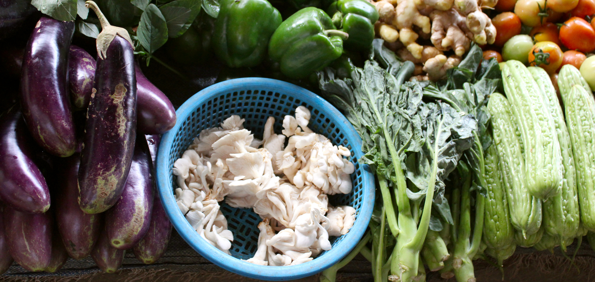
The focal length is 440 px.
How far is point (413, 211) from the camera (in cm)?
58.5
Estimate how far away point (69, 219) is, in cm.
49.6
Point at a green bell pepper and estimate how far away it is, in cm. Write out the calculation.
Location: (305, 43)
Opposite edges: (273, 61), (334, 26)
Size in the image = sqrt((334 - 273)^2 + (61 - 26)^2) = 70 px
Physical size ≈ 10.5 cm
Depth = focal length * physical size / size in the image = 440 * 10.5 / 70 = 66.0 cm
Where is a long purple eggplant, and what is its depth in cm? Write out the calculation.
Location: (48, 87)
Opposite edges: (45, 16), (51, 153)
Size in the image = sqrt((51 - 45)^2 + (153 - 16)^2) = 137 px
Physical size ≈ 14.5 cm
Depth = focal length * physical size / size in the image = 440 * 14.5 / 137 = 46.6 cm
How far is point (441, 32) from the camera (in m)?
0.735
